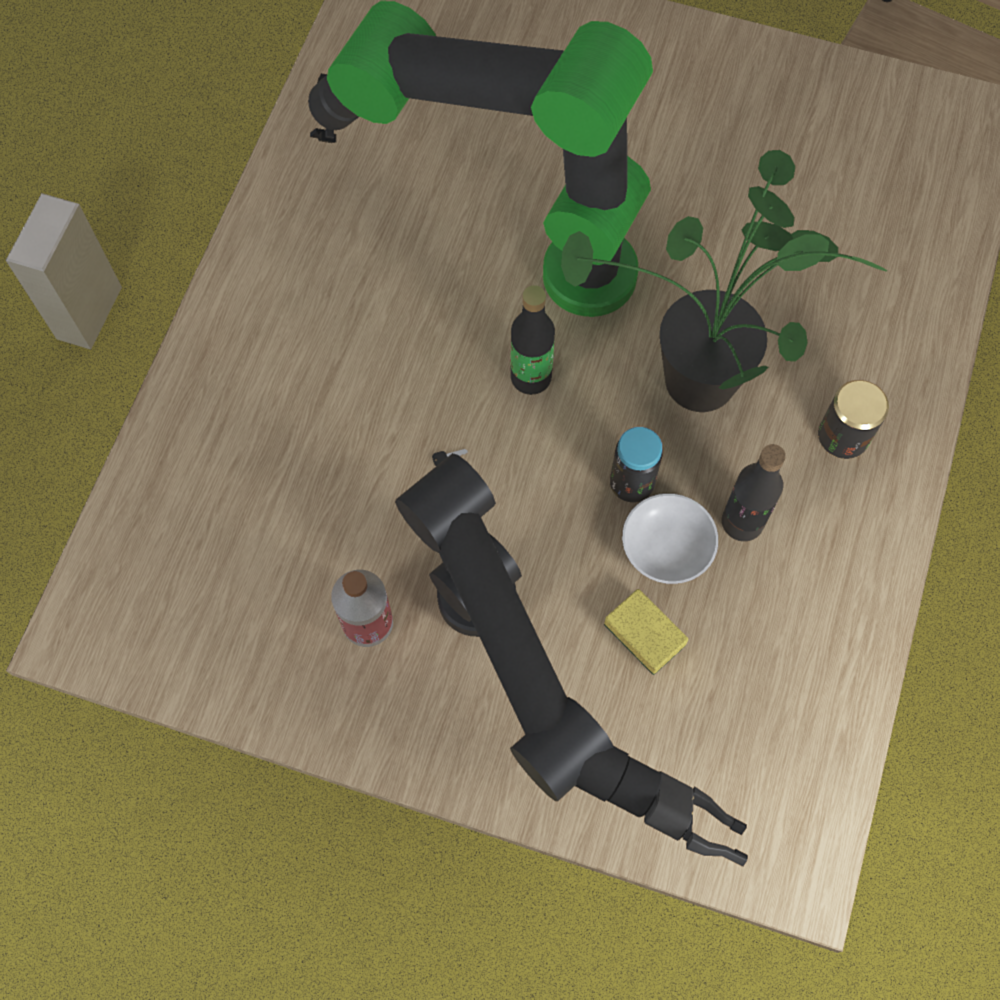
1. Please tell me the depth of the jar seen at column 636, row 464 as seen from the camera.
roughly 5.8 ft
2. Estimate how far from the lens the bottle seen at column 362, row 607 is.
roughly 5.6 ft
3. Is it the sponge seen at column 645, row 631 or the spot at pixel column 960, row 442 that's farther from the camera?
the spot at pixel column 960, row 442
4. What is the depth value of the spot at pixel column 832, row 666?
roughly 5.9 ft
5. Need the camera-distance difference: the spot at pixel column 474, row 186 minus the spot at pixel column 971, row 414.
roughly -2.4 ft
